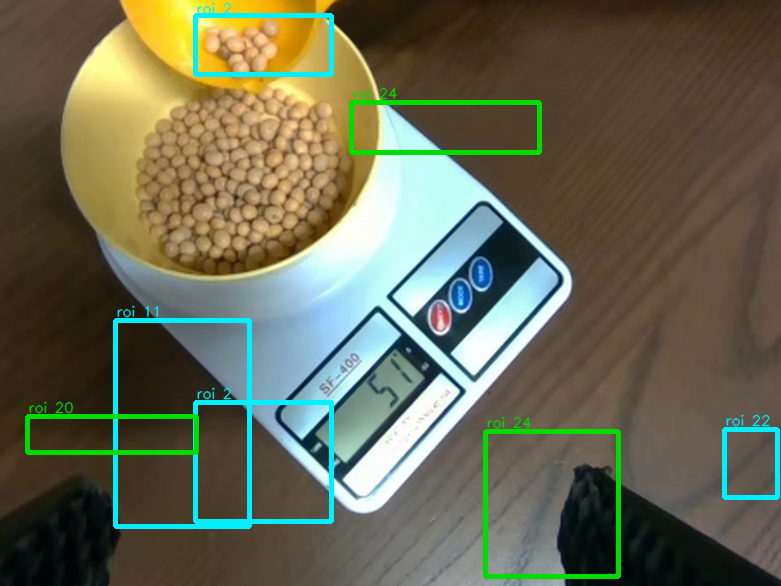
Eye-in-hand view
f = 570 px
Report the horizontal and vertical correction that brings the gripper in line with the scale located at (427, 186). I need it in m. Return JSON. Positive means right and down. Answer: {"right_m": 0.041, "down_m": -0.007}
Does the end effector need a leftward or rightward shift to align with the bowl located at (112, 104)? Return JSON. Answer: {"answer": "left"}
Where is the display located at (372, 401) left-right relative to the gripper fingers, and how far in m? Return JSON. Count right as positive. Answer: {"right_m": 0.014}
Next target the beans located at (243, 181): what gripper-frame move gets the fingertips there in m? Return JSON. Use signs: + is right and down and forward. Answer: {"right_m": -0.042, "down_m": -0.015, "forward_m": 0.176}
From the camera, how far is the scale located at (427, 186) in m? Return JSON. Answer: {"answer_m": 0.270}
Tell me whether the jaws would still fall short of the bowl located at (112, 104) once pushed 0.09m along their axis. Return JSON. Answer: {"answer": true}
